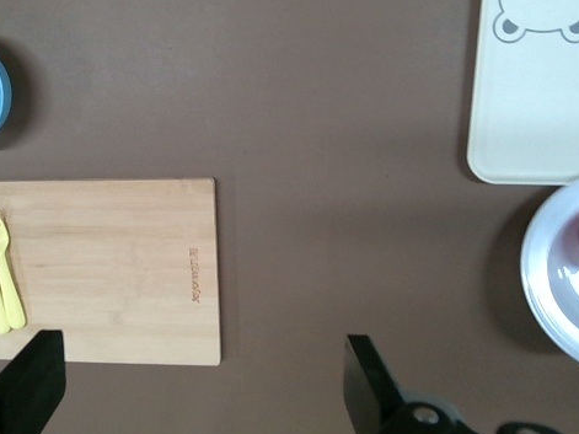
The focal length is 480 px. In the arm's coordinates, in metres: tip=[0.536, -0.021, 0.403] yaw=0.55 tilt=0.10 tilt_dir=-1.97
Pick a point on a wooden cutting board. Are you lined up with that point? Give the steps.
Wooden cutting board: pixel (112, 258)
Going straight down, the gripper lands at: (254, 183)
Offset right in the image ≈ -0.175 m
Offset up in the image ≈ -0.091 m
Image right, in the arm's axes = (cos(yaw), sin(yaw)) = (cos(0.55), sin(0.55)) = (0.853, 0.523)
Image up, in the arm's axes = (-sin(yaw), cos(yaw)) = (-0.523, 0.853)
Move = offset right × image right + offset up × image up = -0.175 × (0.853, 0.523) + (-0.091) × (-0.523, 0.853) = (-0.102, -0.169) m
Target = tip + move = (0.536, -0.021) + (-0.102, -0.169) = (0.434, -0.190) m
Distance to move = √((-0.102)² + (-0.169)²) = 0.197 m
Lined up (within 0.02 m)? 0.197 ≥ 0.02, so no
